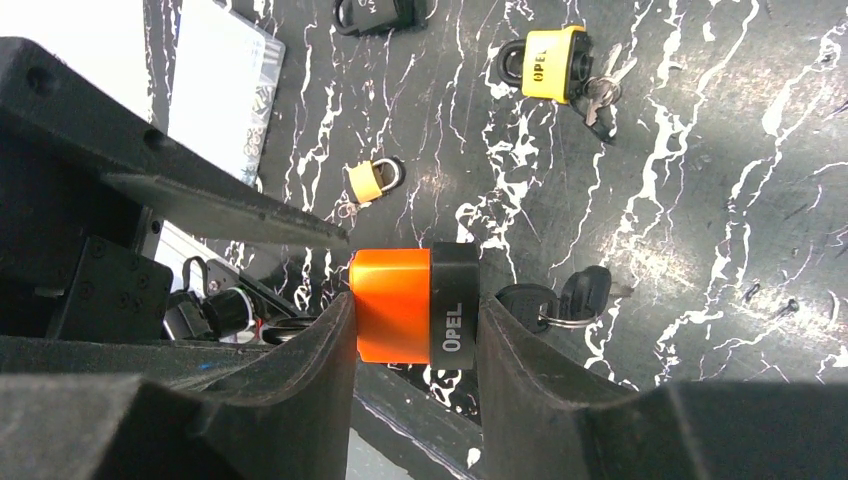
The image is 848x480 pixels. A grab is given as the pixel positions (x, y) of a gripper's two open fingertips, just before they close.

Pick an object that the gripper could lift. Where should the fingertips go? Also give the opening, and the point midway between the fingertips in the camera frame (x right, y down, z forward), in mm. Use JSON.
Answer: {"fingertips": [[519, 70], [603, 66]], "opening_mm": 62, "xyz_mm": [98, -128, 315]}

